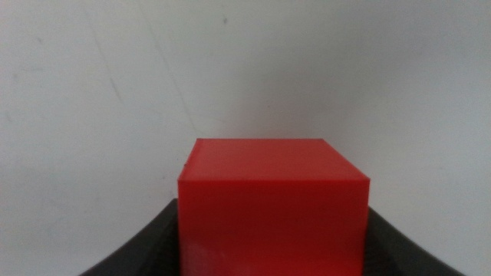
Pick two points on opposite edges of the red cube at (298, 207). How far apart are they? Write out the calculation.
True size ≈ 5.1 cm
Endpoints: (178, 207), (367, 207)
Size in the image = 367 − 178 = 189 px
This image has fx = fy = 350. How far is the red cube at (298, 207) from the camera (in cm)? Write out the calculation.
Depth = focal length × true size ÷ size in the image = 350 × 5.1 ÷ 189 = 9.4 cm
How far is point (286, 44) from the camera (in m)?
0.157
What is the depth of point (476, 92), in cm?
16.3
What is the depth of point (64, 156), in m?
0.157
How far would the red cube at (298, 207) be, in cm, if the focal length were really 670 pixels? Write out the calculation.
Depth = focal length × true size ÷ size in the image = 670 × 5.1 ÷ 189 = 18.1 cm
